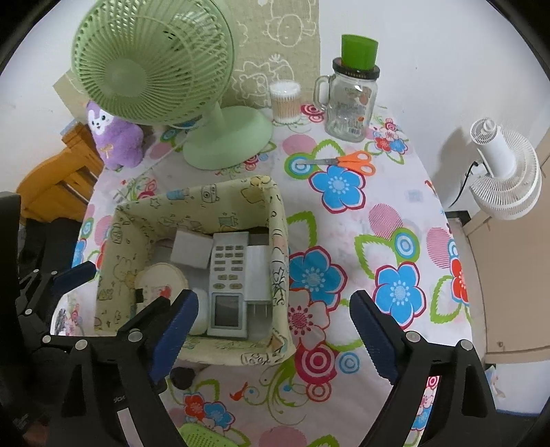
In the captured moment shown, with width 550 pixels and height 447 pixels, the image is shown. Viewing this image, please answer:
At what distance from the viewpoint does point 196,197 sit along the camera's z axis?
0.649ft

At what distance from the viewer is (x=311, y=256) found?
25.7 cm

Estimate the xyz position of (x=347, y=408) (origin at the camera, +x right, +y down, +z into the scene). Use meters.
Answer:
(0.087, 0.202, 0.174)

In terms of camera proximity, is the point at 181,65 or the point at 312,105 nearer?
the point at 181,65

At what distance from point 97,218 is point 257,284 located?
0.390 m

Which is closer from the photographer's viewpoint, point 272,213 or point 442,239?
point 272,213

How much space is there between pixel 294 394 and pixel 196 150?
0.401m

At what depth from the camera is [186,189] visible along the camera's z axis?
0.642 ft

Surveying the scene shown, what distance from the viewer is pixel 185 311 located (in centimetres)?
9.6

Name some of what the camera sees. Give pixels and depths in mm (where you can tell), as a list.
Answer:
- white remote [229,275]: 228 mm
- cream patterned fabric box [193,203]: 205 mm
- white fan [502,172]
- green desk fan [162,89]: 158 mm

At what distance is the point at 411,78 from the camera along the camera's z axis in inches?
11.96

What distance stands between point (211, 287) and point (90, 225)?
0.349 m

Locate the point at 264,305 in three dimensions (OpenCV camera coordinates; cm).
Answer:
(-0.9, 7.5, 21.6)

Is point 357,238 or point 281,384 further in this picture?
point 357,238

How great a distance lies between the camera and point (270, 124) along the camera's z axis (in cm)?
35.7

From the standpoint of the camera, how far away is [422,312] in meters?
0.208

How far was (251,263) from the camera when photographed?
207 millimetres

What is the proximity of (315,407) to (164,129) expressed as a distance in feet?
1.966
